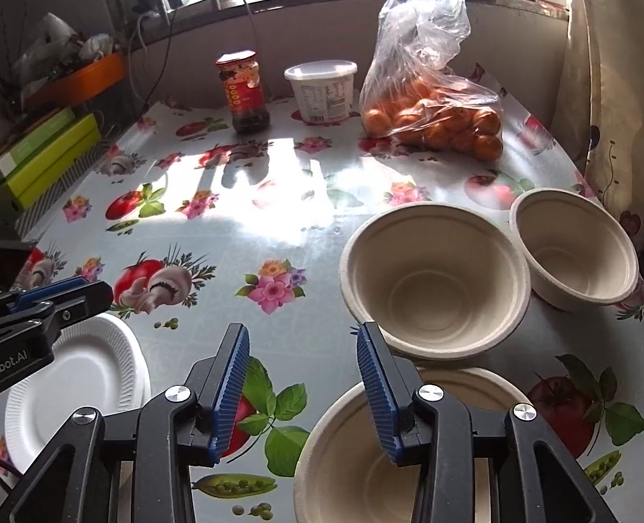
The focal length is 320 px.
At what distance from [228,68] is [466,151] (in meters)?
0.364

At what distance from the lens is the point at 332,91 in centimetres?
44.1

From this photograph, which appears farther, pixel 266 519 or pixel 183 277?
pixel 183 277

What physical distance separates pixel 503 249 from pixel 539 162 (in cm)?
23.9

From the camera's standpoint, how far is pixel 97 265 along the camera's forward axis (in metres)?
0.323

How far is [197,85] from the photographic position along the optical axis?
639mm

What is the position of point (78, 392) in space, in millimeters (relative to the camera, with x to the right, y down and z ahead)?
(-210, 119, 207)

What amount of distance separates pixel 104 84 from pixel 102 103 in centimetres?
5.6

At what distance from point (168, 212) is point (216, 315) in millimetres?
189

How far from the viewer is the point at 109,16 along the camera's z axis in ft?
1.654

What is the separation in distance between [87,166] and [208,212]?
0.458 metres

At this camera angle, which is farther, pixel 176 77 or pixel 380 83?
pixel 176 77

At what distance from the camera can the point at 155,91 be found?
0.652 metres

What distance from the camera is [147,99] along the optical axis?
26.20 inches

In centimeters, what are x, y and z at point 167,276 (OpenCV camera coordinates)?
(-15.2, 1.6, 29.4)

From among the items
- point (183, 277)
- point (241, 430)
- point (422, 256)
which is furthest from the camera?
point (183, 277)

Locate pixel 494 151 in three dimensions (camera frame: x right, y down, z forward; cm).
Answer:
(21.8, -13.4, 34.8)

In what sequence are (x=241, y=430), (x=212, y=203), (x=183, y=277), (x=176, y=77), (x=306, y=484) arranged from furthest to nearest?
(x=176, y=77) > (x=212, y=203) > (x=183, y=277) > (x=241, y=430) > (x=306, y=484)

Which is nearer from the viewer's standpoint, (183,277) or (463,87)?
(183,277)

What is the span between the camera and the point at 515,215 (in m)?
0.223

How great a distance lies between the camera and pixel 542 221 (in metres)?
0.244

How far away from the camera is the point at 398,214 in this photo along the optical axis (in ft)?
0.795

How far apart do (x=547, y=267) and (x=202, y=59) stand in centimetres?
75.1
